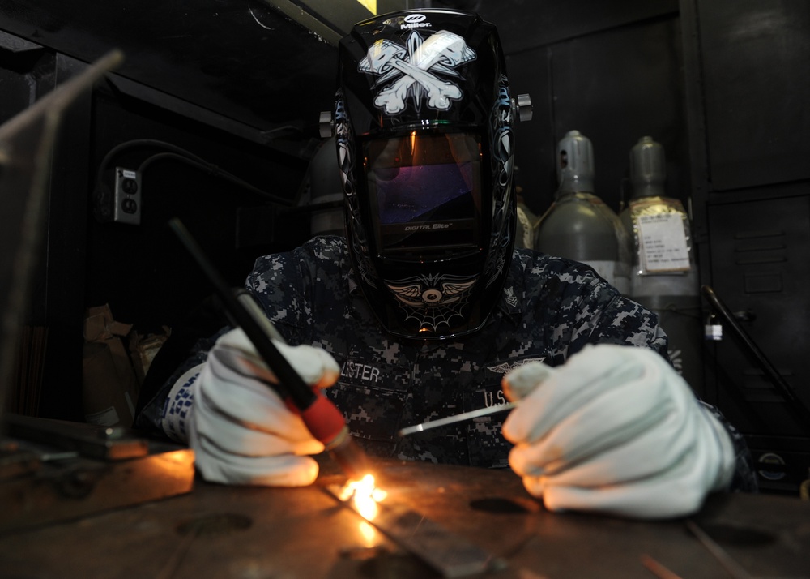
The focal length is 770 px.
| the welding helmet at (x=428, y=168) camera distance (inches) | 32 |
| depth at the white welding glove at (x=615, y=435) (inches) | 20 |
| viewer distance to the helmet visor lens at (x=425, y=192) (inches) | 32 |
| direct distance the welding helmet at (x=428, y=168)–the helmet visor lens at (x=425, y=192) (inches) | 1 |
